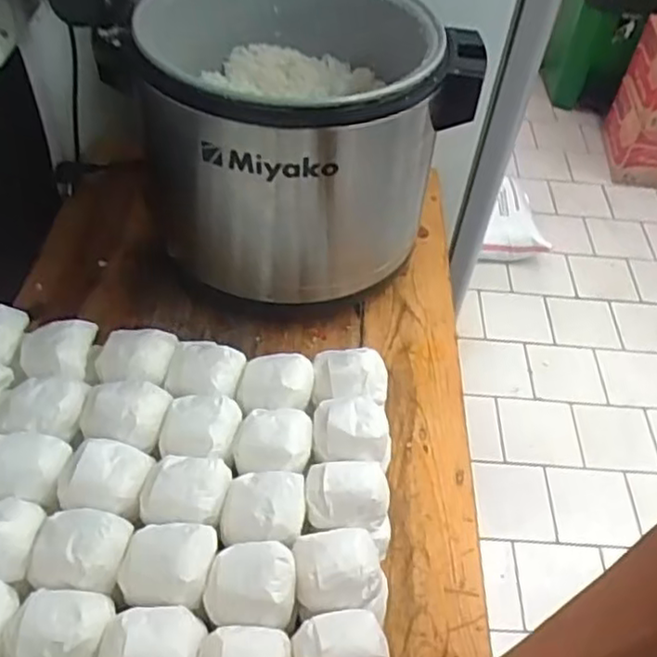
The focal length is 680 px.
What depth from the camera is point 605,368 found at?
178.9cm

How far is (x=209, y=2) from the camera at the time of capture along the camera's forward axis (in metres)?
0.93

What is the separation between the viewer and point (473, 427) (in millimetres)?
1610

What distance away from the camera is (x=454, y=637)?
2.103ft

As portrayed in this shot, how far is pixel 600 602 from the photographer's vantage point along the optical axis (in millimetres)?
439

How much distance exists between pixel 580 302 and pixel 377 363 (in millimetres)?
1392

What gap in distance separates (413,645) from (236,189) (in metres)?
0.50

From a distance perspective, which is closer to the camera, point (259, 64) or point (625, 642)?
point (625, 642)

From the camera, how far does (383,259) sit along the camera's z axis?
0.85 meters

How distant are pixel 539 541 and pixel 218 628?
107.6 centimetres

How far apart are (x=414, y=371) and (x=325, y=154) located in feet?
0.97

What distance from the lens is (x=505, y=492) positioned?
4.985 feet

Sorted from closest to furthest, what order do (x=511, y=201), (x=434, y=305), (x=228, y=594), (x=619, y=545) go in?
(x=228, y=594)
(x=434, y=305)
(x=619, y=545)
(x=511, y=201)

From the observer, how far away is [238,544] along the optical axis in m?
0.62

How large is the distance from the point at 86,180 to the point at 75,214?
0.208 feet

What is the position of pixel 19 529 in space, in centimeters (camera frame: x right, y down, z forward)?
(-27.2, 17.7, 59.8)

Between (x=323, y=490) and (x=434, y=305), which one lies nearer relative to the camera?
(x=323, y=490)

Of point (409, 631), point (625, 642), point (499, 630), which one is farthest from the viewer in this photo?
point (499, 630)

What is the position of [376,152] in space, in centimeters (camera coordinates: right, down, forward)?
(5.1, -18.6, 72.4)

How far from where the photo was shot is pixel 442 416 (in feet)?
2.68

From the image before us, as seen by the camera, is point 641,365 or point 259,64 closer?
point 259,64

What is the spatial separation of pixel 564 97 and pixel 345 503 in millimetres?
2307

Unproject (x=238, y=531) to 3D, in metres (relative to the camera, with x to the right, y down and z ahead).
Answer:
(-0.083, 0.188, 0.625)
